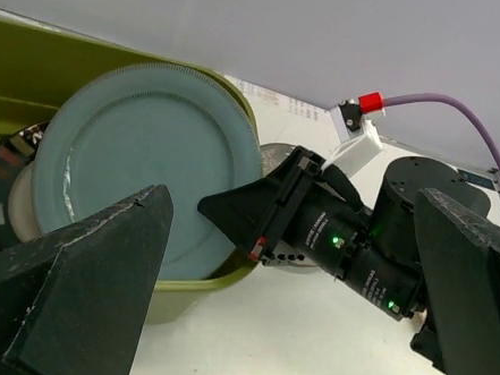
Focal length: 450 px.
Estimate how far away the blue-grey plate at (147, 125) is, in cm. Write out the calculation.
Real size ≈ 15.6 cm
Opposite edges: (50, 124), (219, 191)
Apparent size = √((219 - 50)² + (191 - 124)²) = 182 px
Distance = focal length × real size / apparent size = 450 × 15.6 / 182 = 38.6 cm
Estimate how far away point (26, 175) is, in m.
0.431
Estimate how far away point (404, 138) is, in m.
0.972
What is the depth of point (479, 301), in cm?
9.3
